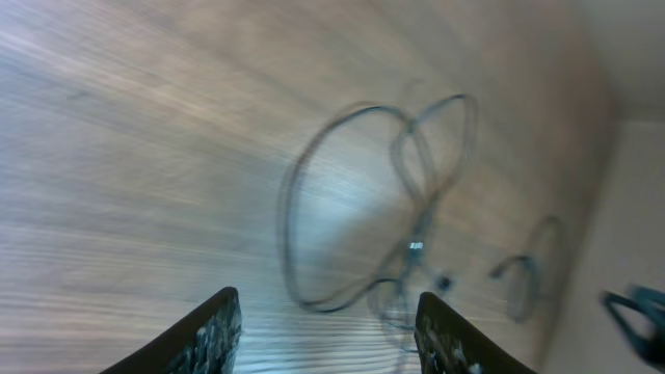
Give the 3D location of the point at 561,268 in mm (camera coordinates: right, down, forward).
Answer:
(500, 176, 730)

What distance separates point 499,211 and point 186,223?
1.468 feet

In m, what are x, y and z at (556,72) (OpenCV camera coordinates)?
(0.358, -0.186, 0.536)

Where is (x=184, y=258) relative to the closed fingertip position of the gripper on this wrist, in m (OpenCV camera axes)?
(-0.105, 0.016, 0.145)

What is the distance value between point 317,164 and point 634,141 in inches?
35.17

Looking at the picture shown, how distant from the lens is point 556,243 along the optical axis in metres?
0.684

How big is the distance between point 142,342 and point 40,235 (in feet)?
0.324

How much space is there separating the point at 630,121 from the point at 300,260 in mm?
916

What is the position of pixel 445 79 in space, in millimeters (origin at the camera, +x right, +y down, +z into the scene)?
(125, -121, 375)

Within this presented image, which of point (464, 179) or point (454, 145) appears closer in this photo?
point (454, 145)

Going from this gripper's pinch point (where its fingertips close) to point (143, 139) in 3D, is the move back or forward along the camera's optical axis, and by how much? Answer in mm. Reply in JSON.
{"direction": "forward", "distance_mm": 116}

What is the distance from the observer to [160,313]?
0.780 feet

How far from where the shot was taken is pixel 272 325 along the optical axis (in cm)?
29.8

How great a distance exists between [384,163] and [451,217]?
5.90 inches

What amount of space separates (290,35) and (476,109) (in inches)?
10.64

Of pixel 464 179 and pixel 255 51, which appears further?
pixel 464 179

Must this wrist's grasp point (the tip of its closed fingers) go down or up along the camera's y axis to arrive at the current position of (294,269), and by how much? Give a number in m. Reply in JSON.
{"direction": "down", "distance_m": 0.039}

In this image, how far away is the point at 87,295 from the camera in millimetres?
209

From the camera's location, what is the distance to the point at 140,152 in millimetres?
211

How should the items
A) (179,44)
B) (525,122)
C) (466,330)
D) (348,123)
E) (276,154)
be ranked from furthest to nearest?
(525,122) > (348,123) > (276,154) > (179,44) > (466,330)

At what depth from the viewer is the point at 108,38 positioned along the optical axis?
0.626 ft

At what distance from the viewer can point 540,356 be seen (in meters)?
0.761

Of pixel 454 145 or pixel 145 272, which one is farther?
pixel 454 145

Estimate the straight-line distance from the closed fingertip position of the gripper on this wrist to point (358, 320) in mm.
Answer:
293

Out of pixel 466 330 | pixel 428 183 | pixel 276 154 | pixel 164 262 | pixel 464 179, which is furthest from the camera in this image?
pixel 464 179

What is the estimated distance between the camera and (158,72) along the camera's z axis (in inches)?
8.22

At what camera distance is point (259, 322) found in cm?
28.9
